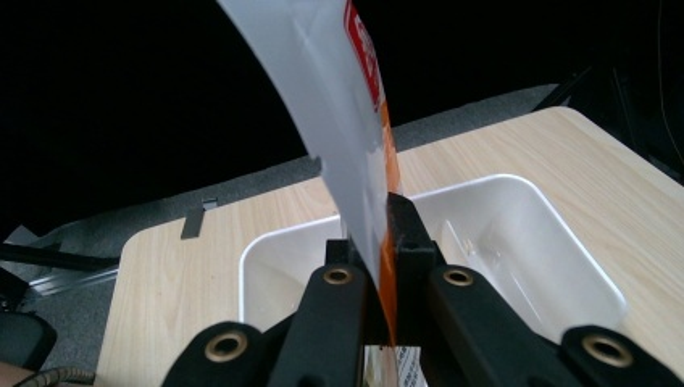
**Question:** Range to the tray located at (x=517, y=242)?
**Answer:** About 30.4 cm

**Question:** What's nearer the camera in this picture, the surface at (x=650, y=113) or the surface at (x=33, y=347)?
**Answer:** The surface at (x=33, y=347)

**Question:** i need the depth for the surface at (x=513, y=210)
**Answer:** About 29.5 cm

**Question:** What's nearer the camera in this picture, the surface at (x=583, y=78) or the surface at (x=579, y=265)?
**Answer:** The surface at (x=579, y=265)

**Question:** Please report the distance between the lens and the surface at (x=104, y=244).
**Answer:** About 131.4 cm

**Question:** distance camera the surface at (x=287, y=300)
**Answer:** About 32.2 cm

